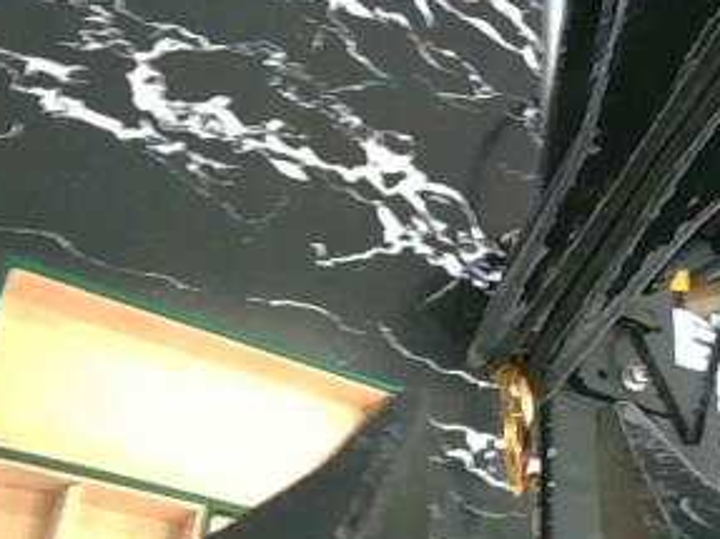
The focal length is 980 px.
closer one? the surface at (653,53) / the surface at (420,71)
Should be the surface at (653,53).
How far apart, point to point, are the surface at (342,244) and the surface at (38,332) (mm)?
It comes to 141 mm.
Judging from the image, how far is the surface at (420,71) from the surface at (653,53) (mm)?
Best guess: 420 mm.
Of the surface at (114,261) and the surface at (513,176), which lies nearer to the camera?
That's the surface at (114,261).
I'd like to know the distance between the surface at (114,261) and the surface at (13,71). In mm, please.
87 mm
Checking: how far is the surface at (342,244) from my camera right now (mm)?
I'd estimate 454 mm.
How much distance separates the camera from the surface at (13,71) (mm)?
It's roughly 415 mm from the lens.
